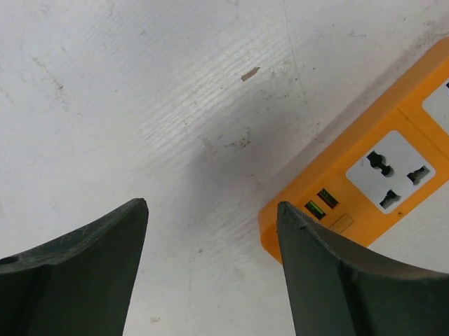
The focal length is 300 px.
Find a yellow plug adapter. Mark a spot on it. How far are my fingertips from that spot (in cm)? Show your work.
Where the fingertips would meet: at (210, 206), depth ≈ 14.9 cm
Yellow plug adapter: at (445, 112), depth ≈ 14.8 cm
Forward = object depth - fingertip depth = 14.8 - 14.9 = -0.1 cm
Right of the fingertips ≈ 11.6 cm
Down from the fingertips ≈ -4.6 cm
Distance = √(forward² + right² + down²) = √((-0.1)² + 11.6² + (-4.6)²) = 12.5 cm
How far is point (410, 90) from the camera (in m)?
0.150
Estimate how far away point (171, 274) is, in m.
0.222
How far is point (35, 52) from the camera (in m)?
0.195
